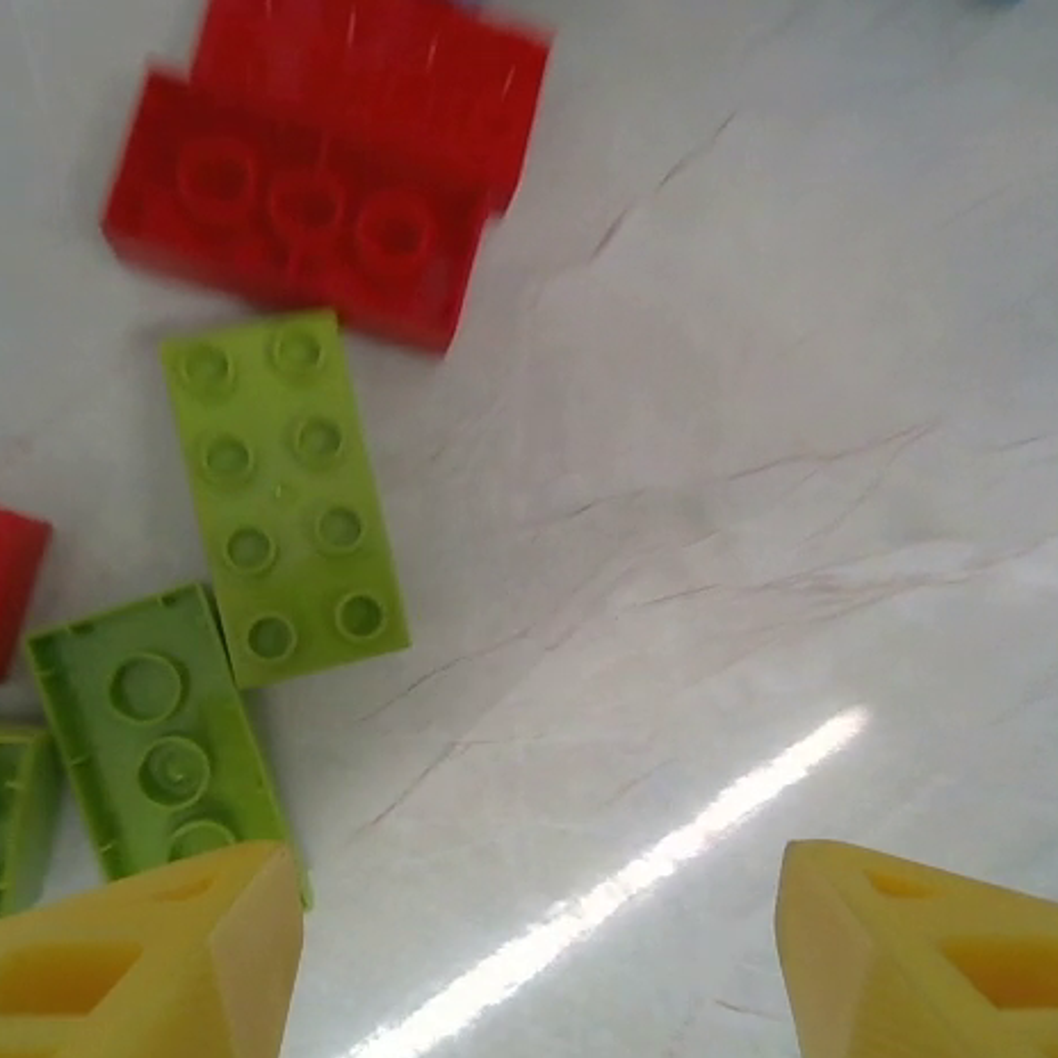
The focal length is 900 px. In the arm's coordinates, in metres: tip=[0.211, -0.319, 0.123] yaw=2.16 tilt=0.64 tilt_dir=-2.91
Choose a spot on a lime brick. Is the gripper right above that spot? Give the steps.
Lime brick: pixel (142, 701)
Spot straight below the gripper: (422, 789)
Gap right in the image: about -0.052 m
Gap up in the image: about 0.018 m
Image right, in the arm's axes = (cos(yaw), sin(yaw)) = (cos(2.16), sin(2.16)) = (-0.556, 0.831)
Image up, in the arm's axes = (-sin(yaw), cos(yaw)) = (-0.831, -0.556)
Move = gap right * image right + gap up * image up = -0.052 * (-0.556, 0.831) + 0.018 * (-0.831, -0.556) = (0.014, -0.053) m
Target = tip + move = (0.211, -0.319) + (0.014, -0.053) = (0.225, -0.372) m
Distance to move = sqrt(0.014^2 + (-0.053)^2) = 0.055 m
Lined up (within 0.02 m)? 0.055 >= 0.02, so no
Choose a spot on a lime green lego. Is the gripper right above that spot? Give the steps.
Lime green lego: pixel (283, 489)
Spot straight below the gripper: (422, 789)
Gap right in the image: about -0.028 m
Gap up in the image: about 0.055 m
Image right, in the arm's axes = (cos(yaw), sin(yaw)) = (cos(2.16), sin(2.16)) = (-0.556, 0.831)
Image up, in the arm's axes = (-sin(yaw), cos(yaw)) = (-0.831, -0.556)
Move = gap right * image right + gap up * image up = -0.028 * (-0.556, 0.831) + 0.055 * (-0.831, -0.556) = (-0.030, -0.054) m
Target = tip + move = (0.211, -0.319) + (-0.030, -0.054) = (0.181, -0.373) m
Distance to move = sqrt((-0.030)^2 + (-0.054)^2) = 0.062 m
Lined up (within 0.02 m)? 0.062 >= 0.02, so no
